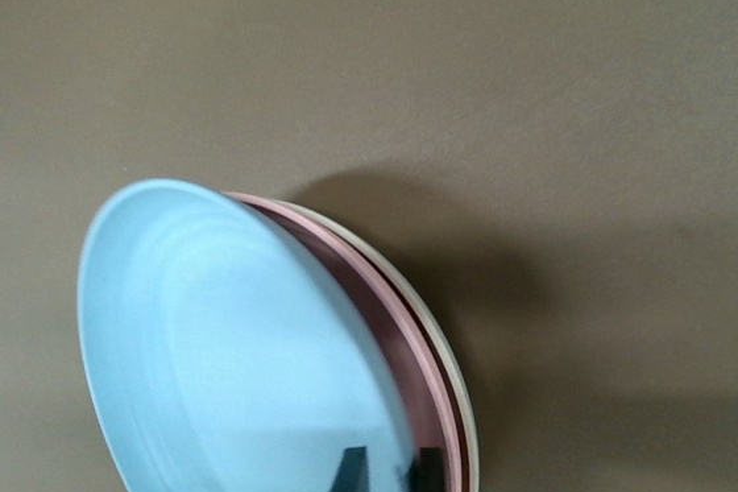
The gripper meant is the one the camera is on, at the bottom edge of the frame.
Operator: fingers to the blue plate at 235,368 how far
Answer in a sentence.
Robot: Measured from the fingertips, the blue plate at 235,368 is 94 millimetres away.
